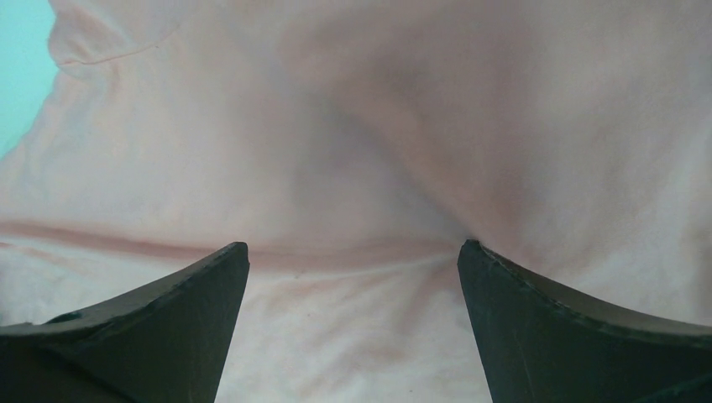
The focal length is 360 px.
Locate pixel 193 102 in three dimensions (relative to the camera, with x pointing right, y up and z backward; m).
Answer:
(-0.087, 0.055, -0.192)

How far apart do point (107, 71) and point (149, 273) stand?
0.461 ft

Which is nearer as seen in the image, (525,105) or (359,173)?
(525,105)

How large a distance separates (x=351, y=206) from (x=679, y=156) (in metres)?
0.128

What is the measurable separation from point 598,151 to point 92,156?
0.287m

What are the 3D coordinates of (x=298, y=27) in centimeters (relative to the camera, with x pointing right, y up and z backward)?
(-2.5, 7.7, -15.7)

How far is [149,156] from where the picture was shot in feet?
0.724

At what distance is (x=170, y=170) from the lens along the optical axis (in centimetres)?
21.8

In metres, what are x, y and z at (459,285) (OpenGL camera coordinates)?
(0.049, -0.039, -0.173)

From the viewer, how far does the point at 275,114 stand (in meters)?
0.177

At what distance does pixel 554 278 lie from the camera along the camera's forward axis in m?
0.155

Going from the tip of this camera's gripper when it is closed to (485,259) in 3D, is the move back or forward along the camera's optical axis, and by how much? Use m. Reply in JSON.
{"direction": "back", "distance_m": 0.029}

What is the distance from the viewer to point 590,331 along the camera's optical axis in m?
0.066

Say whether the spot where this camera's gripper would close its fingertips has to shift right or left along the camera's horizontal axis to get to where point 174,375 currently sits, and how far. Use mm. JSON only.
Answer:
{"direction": "left", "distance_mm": 44}

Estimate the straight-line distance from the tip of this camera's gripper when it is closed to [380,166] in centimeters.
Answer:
4.1

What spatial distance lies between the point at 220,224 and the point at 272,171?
0.056m

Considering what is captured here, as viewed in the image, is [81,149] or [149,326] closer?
[149,326]

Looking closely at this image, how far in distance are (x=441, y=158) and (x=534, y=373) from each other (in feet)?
0.297

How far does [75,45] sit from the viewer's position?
0.209 m

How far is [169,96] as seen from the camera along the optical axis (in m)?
0.197

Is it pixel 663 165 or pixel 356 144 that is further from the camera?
pixel 356 144

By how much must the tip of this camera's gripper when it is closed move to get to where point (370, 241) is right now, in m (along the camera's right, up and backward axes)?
(0.008, -0.001, -0.033)

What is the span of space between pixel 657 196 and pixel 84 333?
17.1cm

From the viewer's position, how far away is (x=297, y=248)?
0.202m

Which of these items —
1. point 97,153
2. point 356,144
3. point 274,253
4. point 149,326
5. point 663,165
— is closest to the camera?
point 149,326

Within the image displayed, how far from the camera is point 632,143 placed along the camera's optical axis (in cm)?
12.7

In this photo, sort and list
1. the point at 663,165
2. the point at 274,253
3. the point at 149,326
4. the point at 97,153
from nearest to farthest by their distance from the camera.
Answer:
1. the point at 149,326
2. the point at 663,165
3. the point at 274,253
4. the point at 97,153
